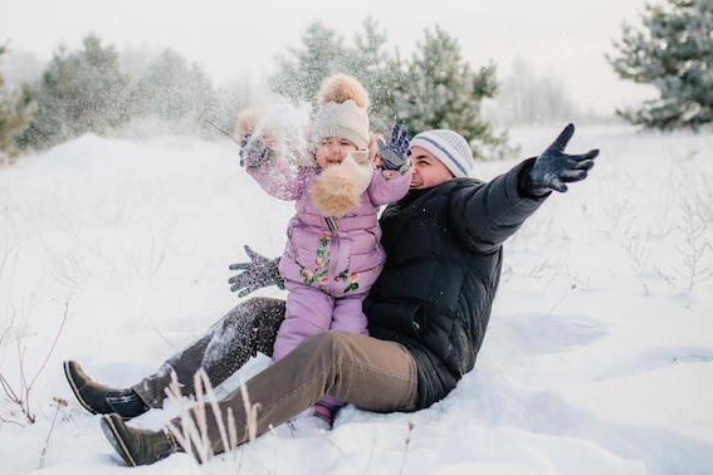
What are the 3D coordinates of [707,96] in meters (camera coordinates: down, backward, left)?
(-3.73, -13.00, -9.26)

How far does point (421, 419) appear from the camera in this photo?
75.6 inches

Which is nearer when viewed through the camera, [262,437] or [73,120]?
[262,437]

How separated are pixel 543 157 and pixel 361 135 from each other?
85 cm

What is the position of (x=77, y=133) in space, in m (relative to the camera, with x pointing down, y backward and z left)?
(-4.12, -19.28, 11.08)

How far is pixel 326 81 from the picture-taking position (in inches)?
95.7

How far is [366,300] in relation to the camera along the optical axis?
223cm

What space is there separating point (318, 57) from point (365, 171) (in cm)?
482

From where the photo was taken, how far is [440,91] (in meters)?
8.43

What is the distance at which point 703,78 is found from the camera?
41.7 feet

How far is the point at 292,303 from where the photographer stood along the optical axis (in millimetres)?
2204

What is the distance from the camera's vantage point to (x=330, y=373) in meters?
1.71

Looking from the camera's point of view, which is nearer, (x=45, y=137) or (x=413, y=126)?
(x=413, y=126)

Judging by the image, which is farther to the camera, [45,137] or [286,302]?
[45,137]

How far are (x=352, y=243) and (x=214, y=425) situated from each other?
93 cm

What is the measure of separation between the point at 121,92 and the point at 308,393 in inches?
805

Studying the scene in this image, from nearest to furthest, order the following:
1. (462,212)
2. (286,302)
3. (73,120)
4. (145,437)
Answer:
(145,437) → (462,212) → (286,302) → (73,120)

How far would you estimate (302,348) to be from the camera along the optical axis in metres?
1.74

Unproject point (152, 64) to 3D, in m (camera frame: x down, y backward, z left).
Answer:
(-8.15, -22.91, 9.59)

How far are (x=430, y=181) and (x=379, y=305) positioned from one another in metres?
0.67

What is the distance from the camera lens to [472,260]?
2.05m

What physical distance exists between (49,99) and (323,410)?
20868mm

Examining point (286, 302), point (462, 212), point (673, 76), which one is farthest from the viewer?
point (673, 76)
